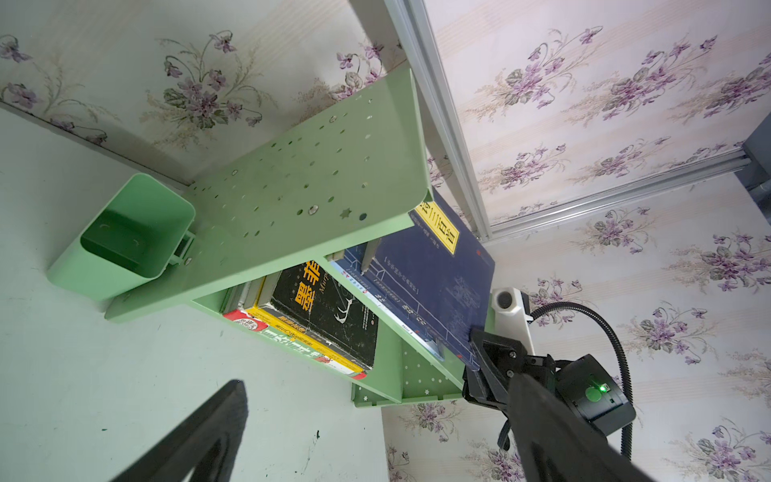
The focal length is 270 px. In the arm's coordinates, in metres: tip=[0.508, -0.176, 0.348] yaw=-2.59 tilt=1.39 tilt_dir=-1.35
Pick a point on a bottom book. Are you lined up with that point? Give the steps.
Bottom book: pixel (234, 312)
Spot straight below the gripper: (2, 456)
Gap right in the picture ≈ 0.051 m
Gap up in the picture ≈ 0.100 m
Picture right, in the arm's axes = (cos(yaw), sin(yaw)) = (cos(-2.59), sin(-2.59)) = (-0.852, -0.524)
Picture up, in the arm's axes = (-sin(yaw), cos(yaw)) = (0.524, -0.852)
Move = gap right · picture right + gap up · picture up = 0.051 · (-0.852, -0.524) + 0.100 · (0.524, -0.852) = (0.009, -0.112) m
Target = tip + move = (0.508, -0.176) + (0.009, -0.112) = (0.517, -0.288) m
Length of the move = √(0.009² + (-0.112)²) = 0.112 m
Lined up (within 0.02 m)? 0.112 ≥ 0.02, so no
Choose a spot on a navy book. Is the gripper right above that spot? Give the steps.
Navy book: pixel (432, 266)
Spot straight below the gripper: (2, 456)
Gap right in the picture ≈ 0.135 m
Gap up in the picture ≈ 0.141 m
Picture right, in the arm's axes = (cos(yaw), sin(yaw)) = (cos(-2.59), sin(-2.59)) = (-0.852, -0.524)
Picture up, in the arm's axes = (-sin(yaw), cos(yaw)) = (0.524, -0.852)
Move = gap right · picture right + gap up · picture up = 0.135 · (-0.852, -0.524) + 0.141 · (0.524, -0.852) = (-0.041, -0.191) m
Target = tip + move = (0.508, -0.176) + (-0.041, -0.191) = (0.467, -0.367) m
Length of the move = √((-0.041)² + (-0.191)²) = 0.195 m
Lined up (within 0.02 m)? 0.195 ≥ 0.02, so no
